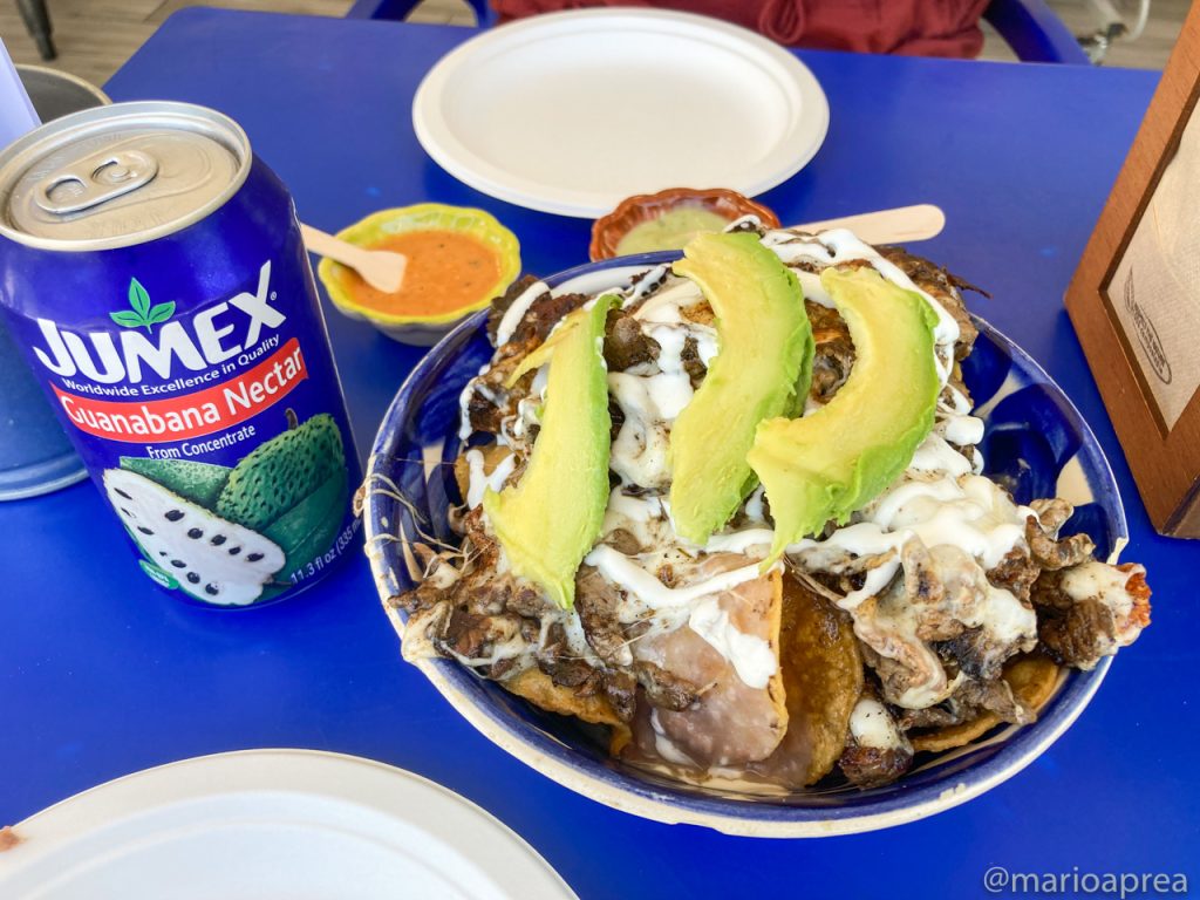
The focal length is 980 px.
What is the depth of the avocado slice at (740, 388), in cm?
20.6
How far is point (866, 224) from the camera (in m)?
0.35
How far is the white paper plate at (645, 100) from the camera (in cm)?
47.0
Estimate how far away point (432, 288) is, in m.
0.36
